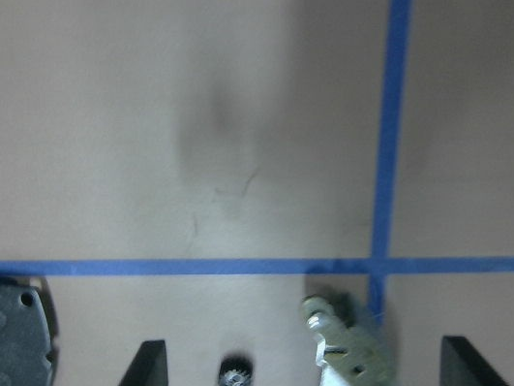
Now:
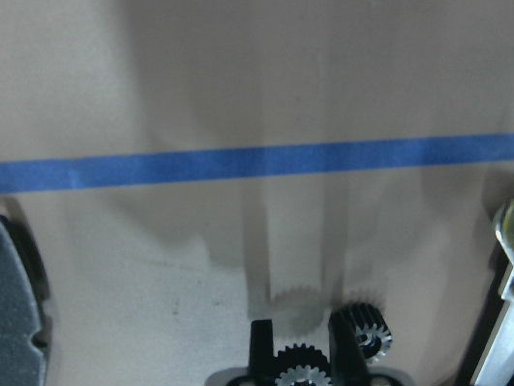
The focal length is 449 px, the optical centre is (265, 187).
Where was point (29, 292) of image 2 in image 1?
[46, 328]
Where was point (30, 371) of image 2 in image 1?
[43, 375]
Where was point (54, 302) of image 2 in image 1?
[61, 337]
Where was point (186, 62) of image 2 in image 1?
[127, 218]
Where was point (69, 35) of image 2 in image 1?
[74, 205]
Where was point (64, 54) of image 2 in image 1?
[71, 213]
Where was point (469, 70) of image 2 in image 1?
[278, 225]
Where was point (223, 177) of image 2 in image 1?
[149, 275]
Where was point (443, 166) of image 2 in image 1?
[275, 276]
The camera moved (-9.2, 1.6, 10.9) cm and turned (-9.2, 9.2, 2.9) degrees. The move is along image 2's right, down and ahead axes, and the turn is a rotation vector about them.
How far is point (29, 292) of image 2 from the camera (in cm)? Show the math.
Match in image 1: (46, 328)
Lens distortion: small
Corrected for the turn = (46, 328) rotated by (9.2, -9.2, -2.9) degrees = (-34, 275)
Disparity in x = -34 - 29 = -63 px
Pixels from centre = -34 - 265 = -299 px
Depth = (focal length * move right - pixels from centre * move ahead) / disparity = (449 * (-9.2) - (-299) * 10.9) / (-63) = (-4130.8 - (-3259.1)) / (-63) = -871.7 / (-63) = 13.8 cm
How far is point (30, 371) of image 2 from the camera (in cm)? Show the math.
Match in image 1: (43, 375)
Lens distortion: small
Corrected for the turn = (43, 375) rotated by (9.2, -9.2, -2.9) degrees = (-30, 321)
Disparity in x = -30 - 30 = -60 px
Pixels from centre = -30 - 265 = -295 px
Depth = (focal length * move right - pixels from centre * move ahead) / disparity = (449 * (-9.2) - (-295) * 10.9) / (-60) = (-4130.8 - (-3215.5)) / (-60) = -915.3 / (-60) = 15.3 cm
